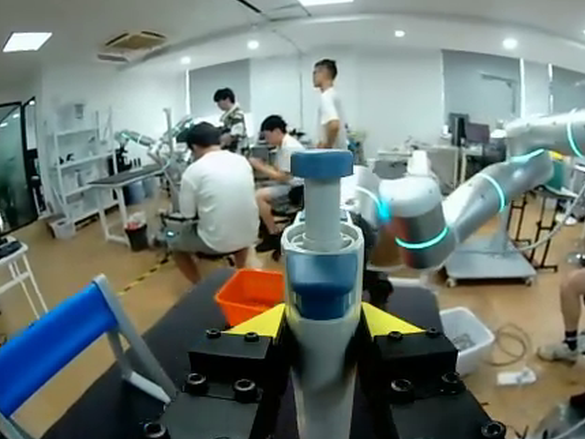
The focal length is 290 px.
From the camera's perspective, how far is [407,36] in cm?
353.1

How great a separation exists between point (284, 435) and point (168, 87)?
674.4cm

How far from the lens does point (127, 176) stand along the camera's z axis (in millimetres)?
3054

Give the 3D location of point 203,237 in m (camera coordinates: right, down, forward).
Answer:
(-0.518, 0.112, 1.637)

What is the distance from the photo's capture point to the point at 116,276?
92.97 inches

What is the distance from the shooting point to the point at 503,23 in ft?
7.473

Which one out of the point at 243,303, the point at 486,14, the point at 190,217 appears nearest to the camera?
the point at 243,303

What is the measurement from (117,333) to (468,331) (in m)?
1.495

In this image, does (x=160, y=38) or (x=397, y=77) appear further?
(x=397, y=77)

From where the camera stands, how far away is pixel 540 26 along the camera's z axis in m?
2.006

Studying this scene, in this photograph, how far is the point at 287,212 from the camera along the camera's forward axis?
2.384 metres

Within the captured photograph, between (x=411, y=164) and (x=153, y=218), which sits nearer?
(x=411, y=164)

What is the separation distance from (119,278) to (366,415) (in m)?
2.584

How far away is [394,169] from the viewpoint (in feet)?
7.616

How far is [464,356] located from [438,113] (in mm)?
4677

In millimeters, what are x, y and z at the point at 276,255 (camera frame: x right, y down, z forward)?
(-153, 336, 2674)

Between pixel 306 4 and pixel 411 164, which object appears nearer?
pixel 411 164

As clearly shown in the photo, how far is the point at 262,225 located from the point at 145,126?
3.917 m

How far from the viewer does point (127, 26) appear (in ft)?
8.353

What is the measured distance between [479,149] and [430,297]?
450.2 cm

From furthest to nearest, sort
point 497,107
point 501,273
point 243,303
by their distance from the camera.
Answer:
point 497,107, point 501,273, point 243,303

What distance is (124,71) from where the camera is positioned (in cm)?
433.9

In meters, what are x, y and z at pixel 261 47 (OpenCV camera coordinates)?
(-0.605, -2.952, 4.348)
